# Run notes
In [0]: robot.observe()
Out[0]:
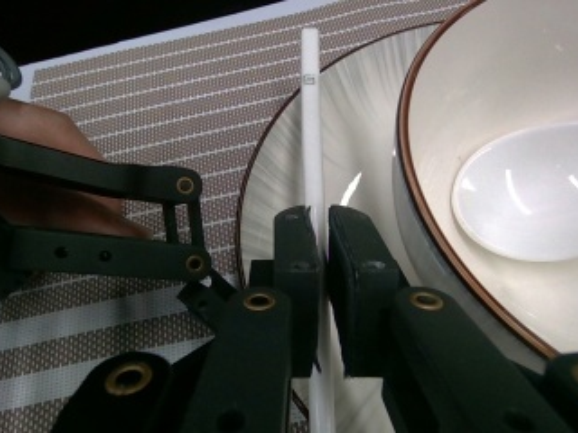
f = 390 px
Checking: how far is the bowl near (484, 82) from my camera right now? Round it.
12 cm
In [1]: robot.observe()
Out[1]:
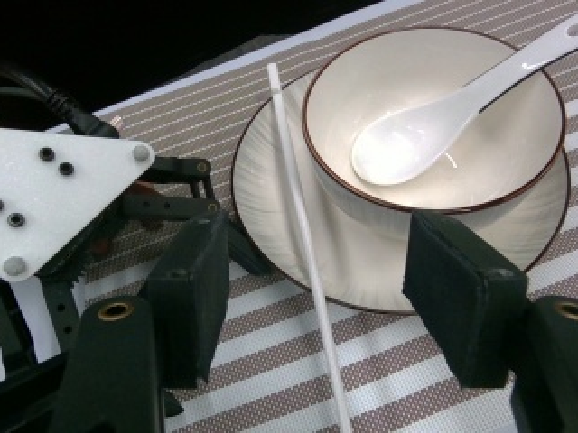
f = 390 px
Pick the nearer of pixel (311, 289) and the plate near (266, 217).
pixel (311, 289)
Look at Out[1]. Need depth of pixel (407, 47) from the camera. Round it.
21 cm
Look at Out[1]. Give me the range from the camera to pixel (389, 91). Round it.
22 cm
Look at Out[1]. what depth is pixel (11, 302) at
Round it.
16 cm
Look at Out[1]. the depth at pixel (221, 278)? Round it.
9 cm
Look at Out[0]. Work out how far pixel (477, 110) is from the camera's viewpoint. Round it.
12 cm
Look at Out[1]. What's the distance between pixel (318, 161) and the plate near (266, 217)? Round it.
7 cm
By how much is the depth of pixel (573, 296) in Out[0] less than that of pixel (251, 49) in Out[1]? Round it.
23 cm
